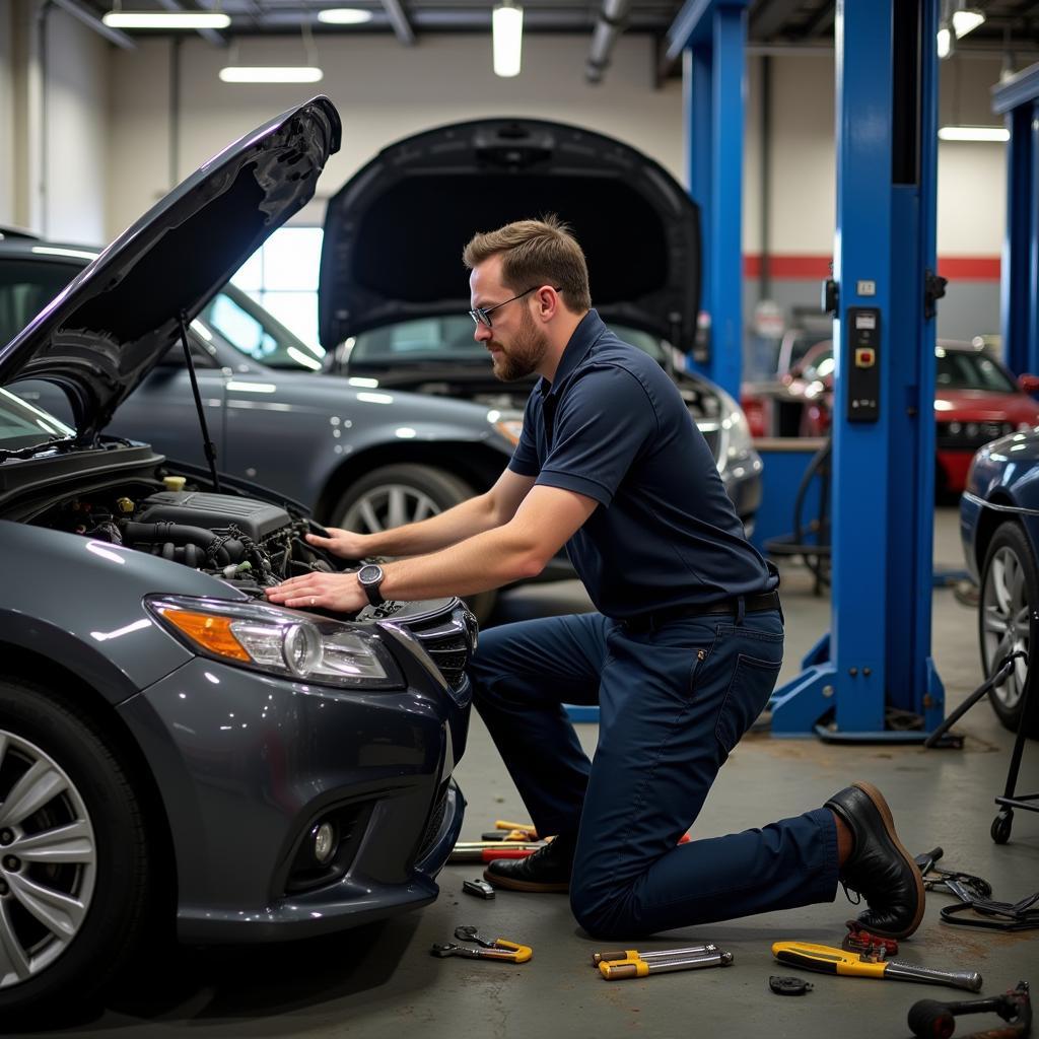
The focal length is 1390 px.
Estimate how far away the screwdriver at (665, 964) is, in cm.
261.5
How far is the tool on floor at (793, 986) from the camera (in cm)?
253.7
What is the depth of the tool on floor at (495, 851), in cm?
329.7
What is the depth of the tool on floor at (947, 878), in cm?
311.7
